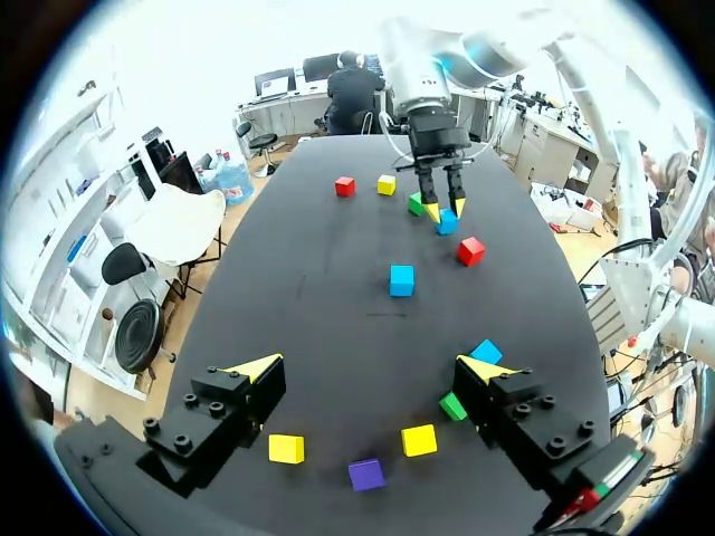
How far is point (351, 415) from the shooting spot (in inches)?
9.01

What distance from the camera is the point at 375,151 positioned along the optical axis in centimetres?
62.4

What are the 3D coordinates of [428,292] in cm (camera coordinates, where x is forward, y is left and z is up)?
(32.8, -8.5, -2.7)

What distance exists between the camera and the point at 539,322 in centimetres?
28.3

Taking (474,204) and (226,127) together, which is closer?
(474,204)

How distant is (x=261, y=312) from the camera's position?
0.32 m

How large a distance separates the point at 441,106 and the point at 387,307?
1.052ft

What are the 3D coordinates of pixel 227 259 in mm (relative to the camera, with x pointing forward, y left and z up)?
(383, 264, 25)

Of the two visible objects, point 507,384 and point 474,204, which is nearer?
point 507,384

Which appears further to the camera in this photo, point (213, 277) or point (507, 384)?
point (213, 277)

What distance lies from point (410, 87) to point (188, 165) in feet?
5.74

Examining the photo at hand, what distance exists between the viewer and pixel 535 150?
4.557 feet

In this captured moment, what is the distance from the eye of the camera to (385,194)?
0.48 metres

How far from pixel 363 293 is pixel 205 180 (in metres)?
1.93

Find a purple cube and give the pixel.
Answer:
(365, 476)

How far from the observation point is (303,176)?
54.7 centimetres

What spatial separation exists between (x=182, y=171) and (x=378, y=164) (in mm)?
1551

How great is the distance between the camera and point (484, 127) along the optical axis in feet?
6.95
